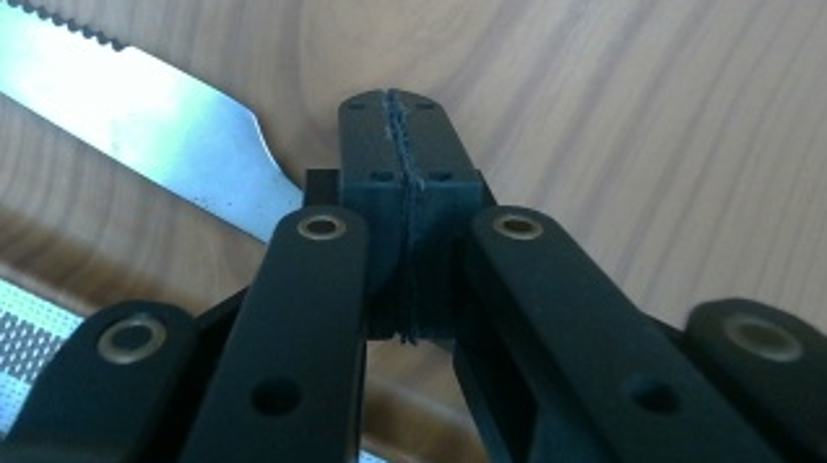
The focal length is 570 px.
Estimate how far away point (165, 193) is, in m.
0.110
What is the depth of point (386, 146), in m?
0.086
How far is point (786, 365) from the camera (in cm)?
5.7
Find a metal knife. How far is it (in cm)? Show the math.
Pixel: (149, 115)
Edges: (27, 107), (75, 23)
Size in the image = sqrt((75 - 27)^2 + (107 - 23)^2) = 97 px
True size ≈ 1.9 cm
Distance = focal length * true size / size in the image = 570 * 1.9 / 97 = 11.2 cm
